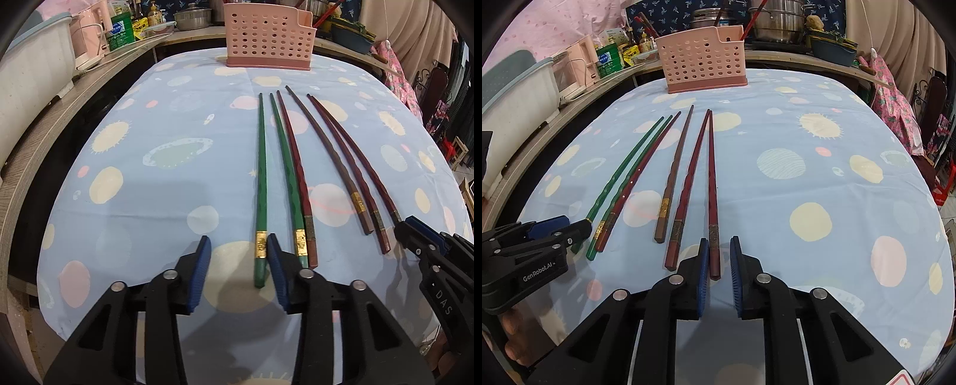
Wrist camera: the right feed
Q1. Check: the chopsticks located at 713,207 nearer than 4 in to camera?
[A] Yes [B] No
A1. [B]

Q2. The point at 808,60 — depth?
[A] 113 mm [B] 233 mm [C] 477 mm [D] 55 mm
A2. [C]

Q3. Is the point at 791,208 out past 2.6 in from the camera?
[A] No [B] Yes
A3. [B]

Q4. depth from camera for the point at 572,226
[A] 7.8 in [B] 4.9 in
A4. [B]

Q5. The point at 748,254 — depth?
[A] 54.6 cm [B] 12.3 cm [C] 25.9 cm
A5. [B]

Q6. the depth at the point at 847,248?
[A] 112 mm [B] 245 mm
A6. [A]

